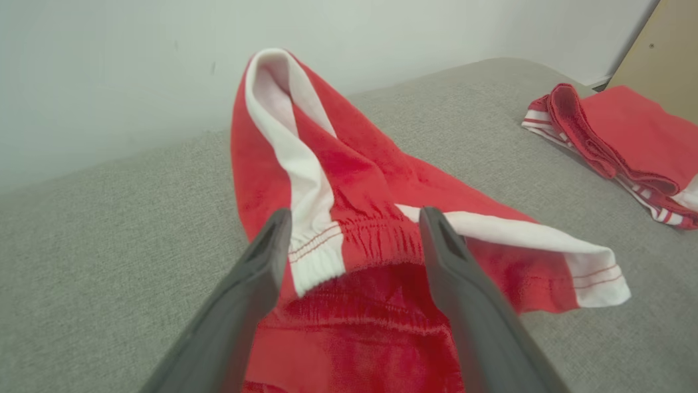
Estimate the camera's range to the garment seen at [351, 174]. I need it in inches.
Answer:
5.7
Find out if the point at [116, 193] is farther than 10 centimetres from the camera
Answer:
Yes.
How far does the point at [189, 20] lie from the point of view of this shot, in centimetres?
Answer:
36.0
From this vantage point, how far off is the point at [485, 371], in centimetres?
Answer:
6.0
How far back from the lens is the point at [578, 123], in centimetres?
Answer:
29.8
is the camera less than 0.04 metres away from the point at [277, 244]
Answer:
No.
